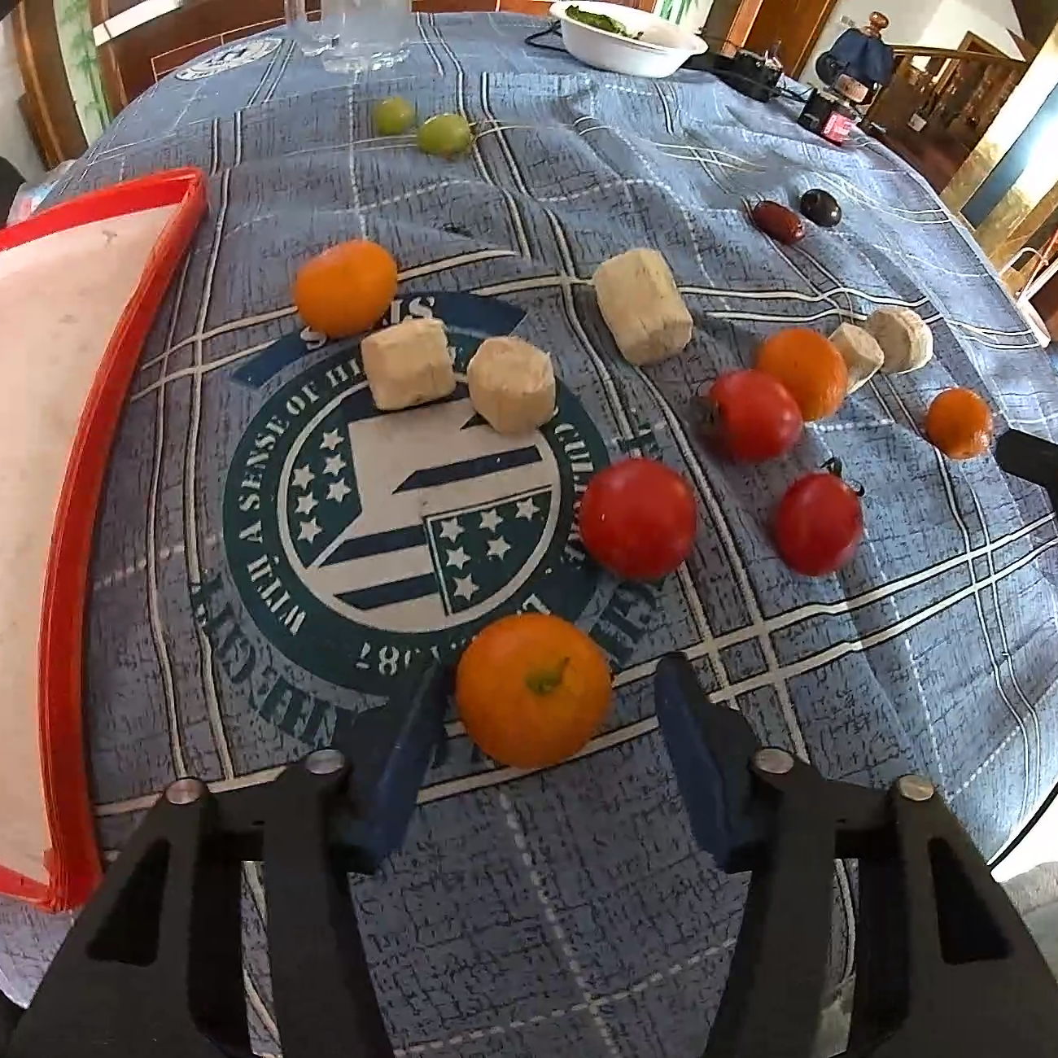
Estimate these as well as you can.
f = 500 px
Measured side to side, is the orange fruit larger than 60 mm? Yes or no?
no
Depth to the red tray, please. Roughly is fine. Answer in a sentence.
I'd say 132 mm.
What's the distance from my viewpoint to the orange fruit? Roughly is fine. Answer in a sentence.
I'd say 100 mm.
